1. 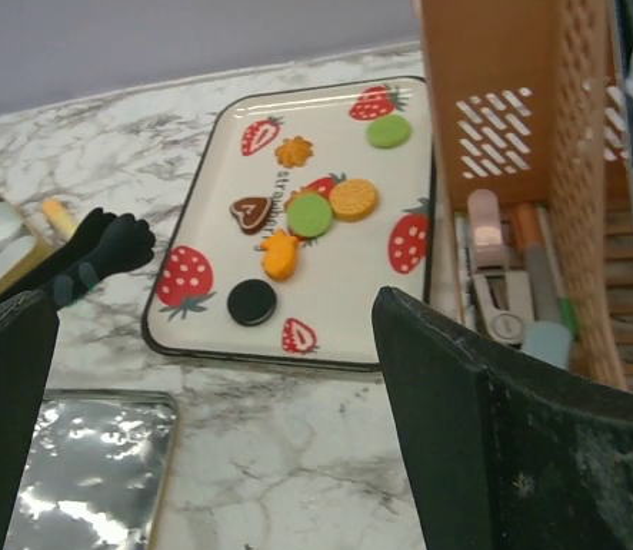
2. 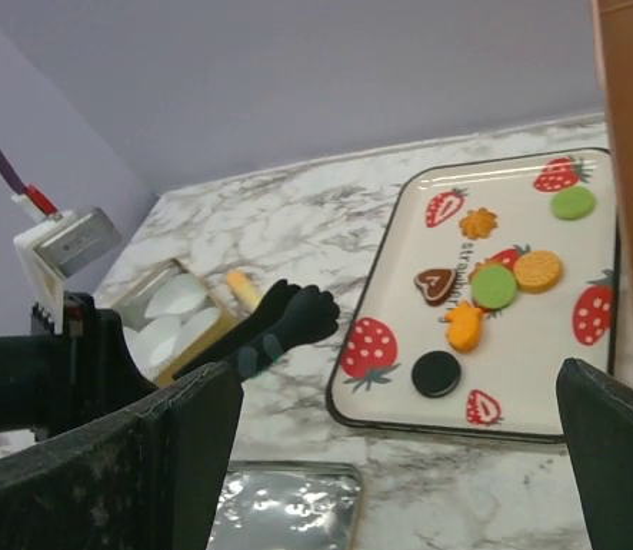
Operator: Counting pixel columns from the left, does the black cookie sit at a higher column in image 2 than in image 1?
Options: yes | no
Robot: yes
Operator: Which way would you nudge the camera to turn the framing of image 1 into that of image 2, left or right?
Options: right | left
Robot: left
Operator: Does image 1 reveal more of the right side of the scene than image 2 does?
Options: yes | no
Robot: yes
